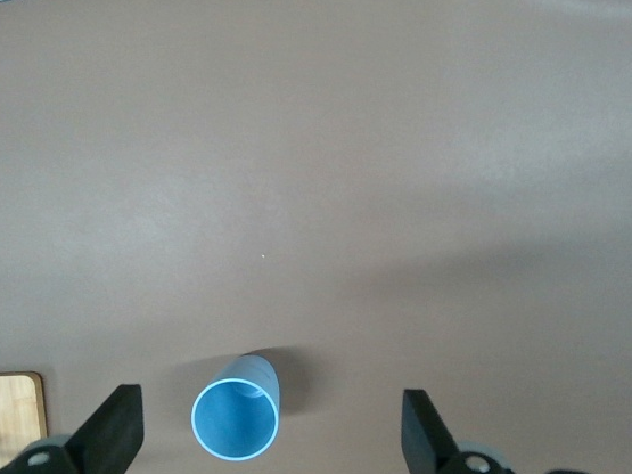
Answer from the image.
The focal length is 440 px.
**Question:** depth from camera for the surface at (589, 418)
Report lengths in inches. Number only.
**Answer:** 19.6

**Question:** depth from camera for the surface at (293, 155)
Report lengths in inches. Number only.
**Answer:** 18.9

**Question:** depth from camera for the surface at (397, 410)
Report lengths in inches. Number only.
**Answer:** 19.6

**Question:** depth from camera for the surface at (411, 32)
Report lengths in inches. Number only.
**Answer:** 18.6

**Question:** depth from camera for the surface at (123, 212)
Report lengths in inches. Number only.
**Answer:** 19.1

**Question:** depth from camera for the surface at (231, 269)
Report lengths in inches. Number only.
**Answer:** 19.2

